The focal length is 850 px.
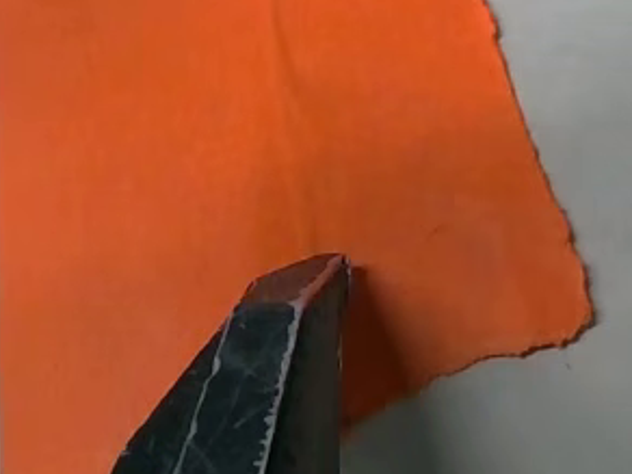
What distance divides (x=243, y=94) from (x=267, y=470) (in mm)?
66

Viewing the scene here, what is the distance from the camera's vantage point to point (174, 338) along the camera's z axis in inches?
4.32

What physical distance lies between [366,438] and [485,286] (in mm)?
23

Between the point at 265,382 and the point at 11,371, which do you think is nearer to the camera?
the point at 265,382

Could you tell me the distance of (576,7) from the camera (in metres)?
0.118

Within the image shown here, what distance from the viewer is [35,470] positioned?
10.7 cm

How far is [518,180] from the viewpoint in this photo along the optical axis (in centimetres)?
10.9

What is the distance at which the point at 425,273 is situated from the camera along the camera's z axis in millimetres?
106

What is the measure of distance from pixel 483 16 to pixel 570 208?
0.107ft

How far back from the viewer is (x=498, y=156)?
0.111 metres

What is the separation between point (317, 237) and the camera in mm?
110

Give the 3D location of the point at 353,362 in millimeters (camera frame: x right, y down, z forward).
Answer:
(5, 15, 104)

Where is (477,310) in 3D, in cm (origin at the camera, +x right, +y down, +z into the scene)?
(2.0, 0.9, 10.3)

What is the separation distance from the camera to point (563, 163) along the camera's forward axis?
0.109 m

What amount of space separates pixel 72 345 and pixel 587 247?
0.214 ft

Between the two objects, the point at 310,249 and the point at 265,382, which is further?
the point at 310,249

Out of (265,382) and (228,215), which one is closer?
(265,382)

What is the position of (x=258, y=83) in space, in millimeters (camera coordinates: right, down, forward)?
(-8, -21, 119)

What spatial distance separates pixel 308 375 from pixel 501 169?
0.047 m

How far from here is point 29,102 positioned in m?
0.126
